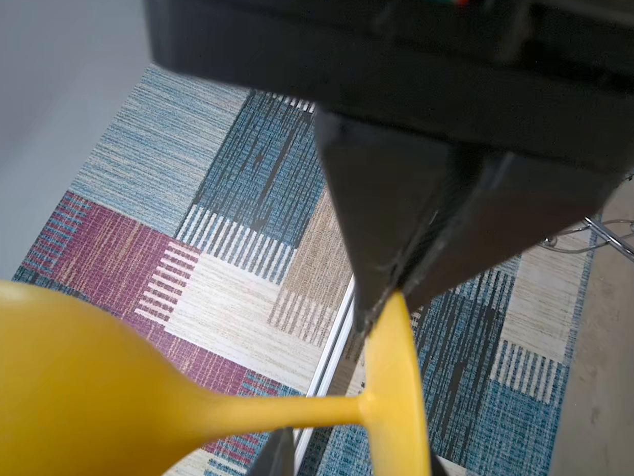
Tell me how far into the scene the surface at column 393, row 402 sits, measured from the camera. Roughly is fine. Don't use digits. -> Eight centimetres.
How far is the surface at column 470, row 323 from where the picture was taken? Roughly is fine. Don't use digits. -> Fifty-nine centimetres.
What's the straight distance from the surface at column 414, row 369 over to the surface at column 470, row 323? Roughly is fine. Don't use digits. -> Sixty centimetres.
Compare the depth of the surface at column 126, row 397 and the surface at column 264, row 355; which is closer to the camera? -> The surface at column 126, row 397.
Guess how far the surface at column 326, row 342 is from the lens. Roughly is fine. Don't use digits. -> Fifty-nine centimetres.
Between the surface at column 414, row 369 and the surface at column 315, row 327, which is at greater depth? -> The surface at column 315, row 327.
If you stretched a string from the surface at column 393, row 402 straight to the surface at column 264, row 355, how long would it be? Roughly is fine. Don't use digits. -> Fifty-four centimetres.
